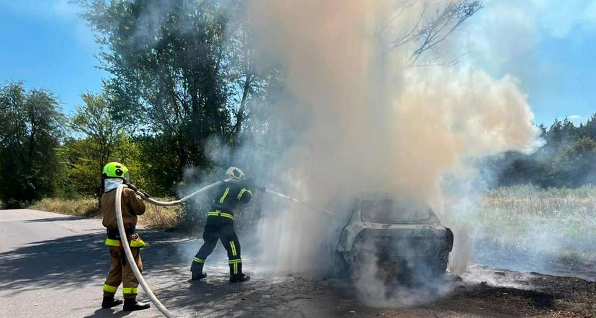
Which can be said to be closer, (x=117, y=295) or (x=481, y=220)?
(x=117, y=295)

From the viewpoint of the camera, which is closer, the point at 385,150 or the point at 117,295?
the point at 117,295

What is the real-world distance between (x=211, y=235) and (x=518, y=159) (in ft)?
59.2

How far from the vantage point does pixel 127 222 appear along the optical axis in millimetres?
4988

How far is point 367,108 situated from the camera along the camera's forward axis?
818 cm

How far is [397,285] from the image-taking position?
18.3ft

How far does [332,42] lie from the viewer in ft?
28.2

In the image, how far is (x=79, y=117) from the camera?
2259cm

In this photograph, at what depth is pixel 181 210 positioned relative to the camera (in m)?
13.4

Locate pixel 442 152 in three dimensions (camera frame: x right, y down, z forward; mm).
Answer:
(2608, -126, 7695)

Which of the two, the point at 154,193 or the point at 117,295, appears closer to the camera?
the point at 117,295

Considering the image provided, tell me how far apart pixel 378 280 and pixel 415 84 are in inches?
184

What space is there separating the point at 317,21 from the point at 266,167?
3.89m

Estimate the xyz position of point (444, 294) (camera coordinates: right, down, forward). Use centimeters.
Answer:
(183, 169, 531)

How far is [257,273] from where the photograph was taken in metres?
6.90

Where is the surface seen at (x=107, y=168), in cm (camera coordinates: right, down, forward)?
(-231, 11, 517)

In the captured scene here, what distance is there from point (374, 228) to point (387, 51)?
15.4 ft

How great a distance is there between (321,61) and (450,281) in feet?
16.1

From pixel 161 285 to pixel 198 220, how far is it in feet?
22.0

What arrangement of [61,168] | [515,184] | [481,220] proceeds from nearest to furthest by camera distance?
[481,220], [515,184], [61,168]

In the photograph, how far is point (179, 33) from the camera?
466 inches

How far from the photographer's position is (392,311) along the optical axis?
15.1ft

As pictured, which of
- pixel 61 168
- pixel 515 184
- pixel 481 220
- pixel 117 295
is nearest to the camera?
pixel 117 295
